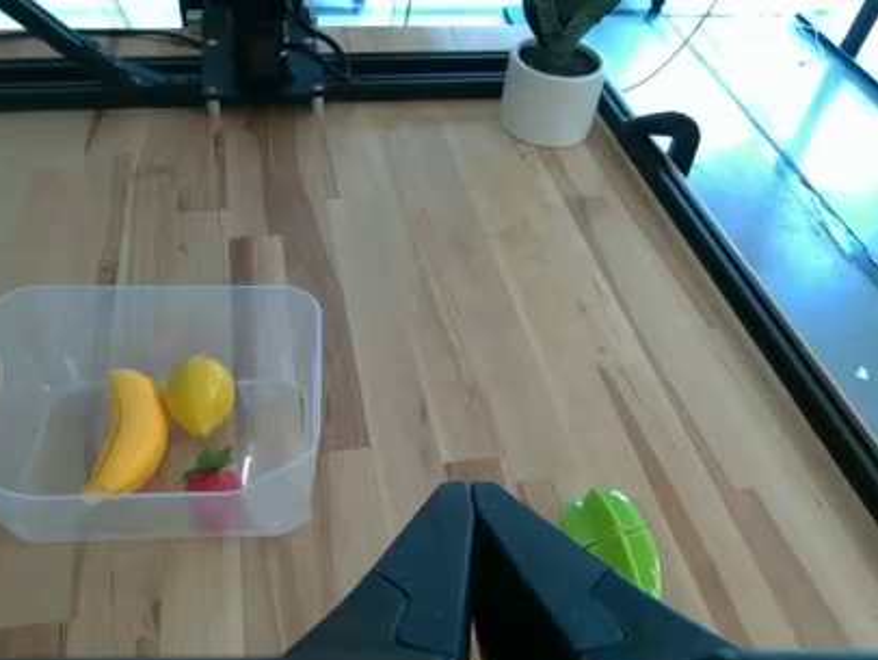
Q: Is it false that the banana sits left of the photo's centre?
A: no
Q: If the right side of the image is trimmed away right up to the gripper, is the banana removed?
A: no
